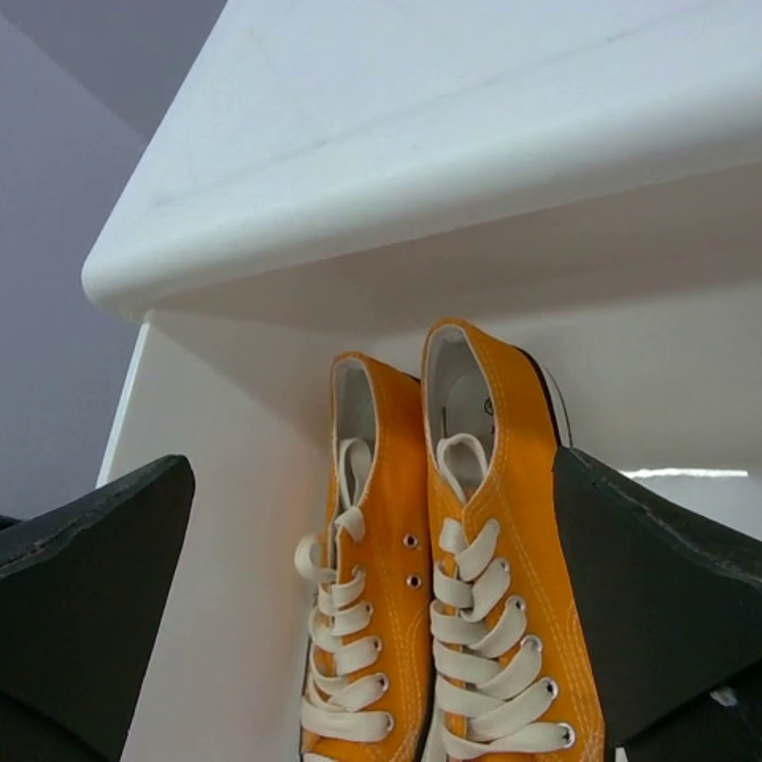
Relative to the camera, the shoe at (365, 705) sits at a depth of 283 millimetres.
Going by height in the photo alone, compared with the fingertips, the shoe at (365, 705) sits lower.
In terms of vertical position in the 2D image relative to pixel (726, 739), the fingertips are further up.
